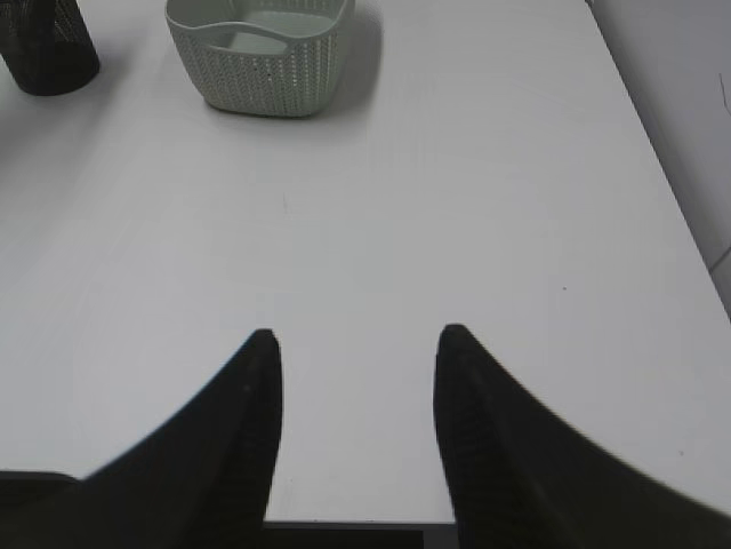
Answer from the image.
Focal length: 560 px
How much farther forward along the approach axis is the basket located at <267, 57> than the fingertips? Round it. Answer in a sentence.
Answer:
To be level with the basket located at <267, 57>, the gripper must still advance 15 inches.
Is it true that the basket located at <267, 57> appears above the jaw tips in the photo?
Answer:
Yes.
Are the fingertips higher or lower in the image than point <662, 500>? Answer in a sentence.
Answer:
The fingertips are higher in the image.
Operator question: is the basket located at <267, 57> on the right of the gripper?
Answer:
No.
